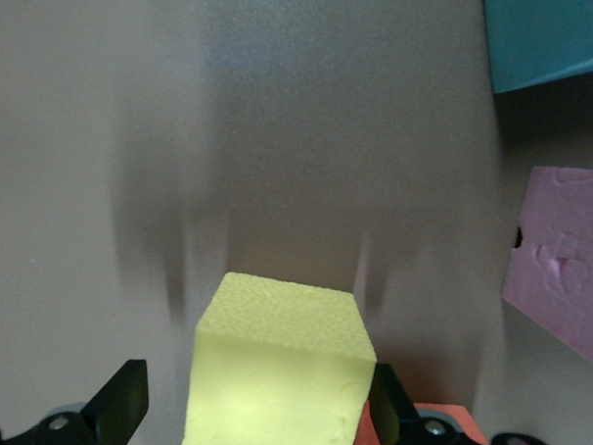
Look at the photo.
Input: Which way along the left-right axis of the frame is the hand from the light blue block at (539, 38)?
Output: Left.
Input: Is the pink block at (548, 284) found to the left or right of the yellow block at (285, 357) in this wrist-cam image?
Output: Right.
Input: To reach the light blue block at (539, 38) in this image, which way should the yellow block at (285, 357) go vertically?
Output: Up.
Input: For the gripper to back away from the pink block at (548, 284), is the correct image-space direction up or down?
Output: Down.
